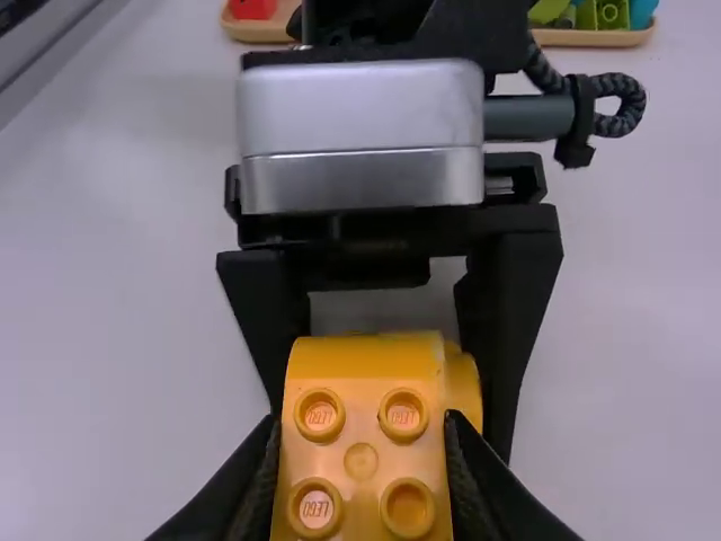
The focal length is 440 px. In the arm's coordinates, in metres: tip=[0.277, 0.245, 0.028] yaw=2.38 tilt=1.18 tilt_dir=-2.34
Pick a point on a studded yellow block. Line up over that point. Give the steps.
Studded yellow block: at (363, 460)
Spot straight below the gripper: (365, 437)
Gap right in the image ≈ -0.001 m
Gap up in the image ≈ -0.006 m
Image right, in the arm's axes = (cos(yaw), sin(yaw)) = (cos(2.38), sin(2.38)) = (-0.724, 0.690)
Image up, in the arm's axes = (-sin(yaw), cos(yaw)) = (-0.690, -0.724)
Move = gap right · image right + gap up · image up = -0.001 · (-0.724, 0.690) + (-0.006) · (-0.690, -0.724) = (0.005, 0.004) m
Target = tip + move = (0.277, 0.245) + (0.005, 0.004) = (0.282, 0.249) m
Length of the move = √(0.005² + 0.004²) = 0.006 m
Lined up before moving (within 0.02 m)? 0.006 < 0.02, so yes
